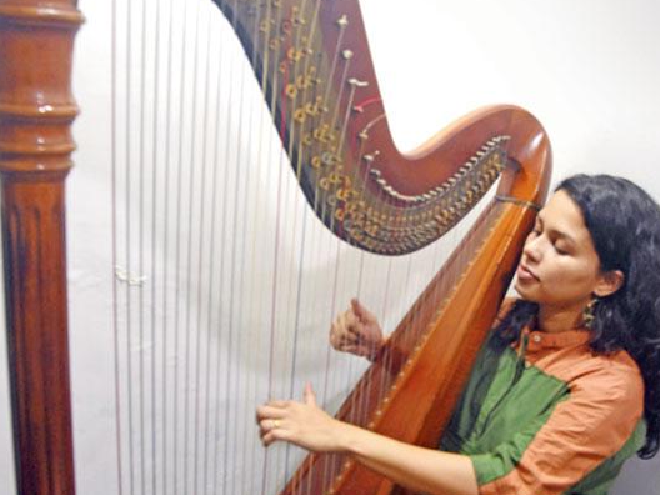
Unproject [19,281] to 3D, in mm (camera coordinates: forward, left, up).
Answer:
(702, 236, -27)

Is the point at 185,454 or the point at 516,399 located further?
the point at 516,399

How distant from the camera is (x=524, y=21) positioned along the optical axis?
0.95 m

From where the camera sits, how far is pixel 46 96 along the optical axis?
69 centimetres

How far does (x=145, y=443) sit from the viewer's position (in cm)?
75

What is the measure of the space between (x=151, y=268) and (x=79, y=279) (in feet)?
0.19

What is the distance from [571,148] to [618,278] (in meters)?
0.15

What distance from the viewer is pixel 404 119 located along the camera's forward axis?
0.87 meters

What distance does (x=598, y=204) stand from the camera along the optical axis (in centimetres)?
96

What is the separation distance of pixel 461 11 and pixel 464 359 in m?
0.35

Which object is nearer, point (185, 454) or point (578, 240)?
point (185, 454)

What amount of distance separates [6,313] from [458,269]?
1.43 ft

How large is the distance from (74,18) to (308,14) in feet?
0.65

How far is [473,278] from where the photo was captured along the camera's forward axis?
93 cm

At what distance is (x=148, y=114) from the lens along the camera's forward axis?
0.73 meters

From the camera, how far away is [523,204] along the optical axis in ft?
3.12

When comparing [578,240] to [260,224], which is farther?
[578,240]

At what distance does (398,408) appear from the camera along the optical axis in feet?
2.92

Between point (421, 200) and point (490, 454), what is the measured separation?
0.89 feet

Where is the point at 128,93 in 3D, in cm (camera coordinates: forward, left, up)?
(72, 16, 12)

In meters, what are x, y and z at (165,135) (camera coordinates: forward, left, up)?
(0.74, 0.13, 0.09)
